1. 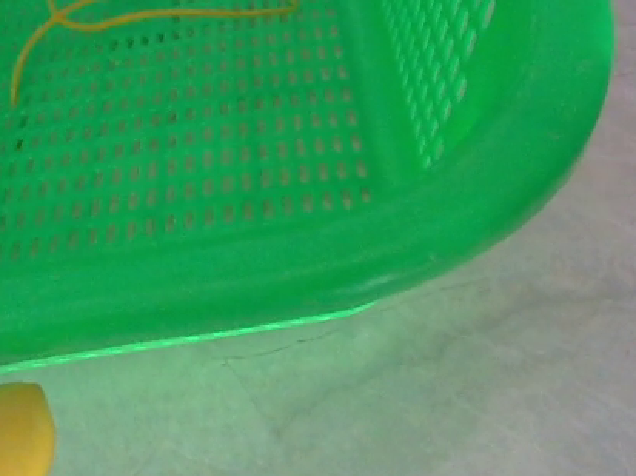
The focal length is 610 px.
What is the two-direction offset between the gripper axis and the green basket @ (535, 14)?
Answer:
3.4 cm right, then 5.1 cm up
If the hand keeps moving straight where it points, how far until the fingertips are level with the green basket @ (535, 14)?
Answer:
4.8 cm
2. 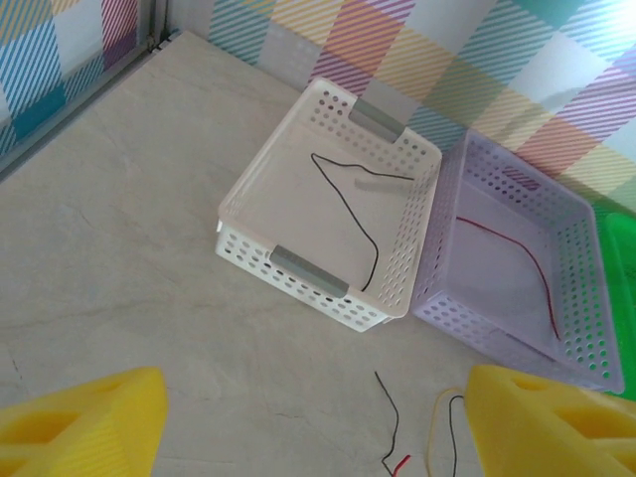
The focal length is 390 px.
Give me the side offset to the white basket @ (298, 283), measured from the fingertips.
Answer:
1.4 cm left
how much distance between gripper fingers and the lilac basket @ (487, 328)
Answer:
40.7 cm
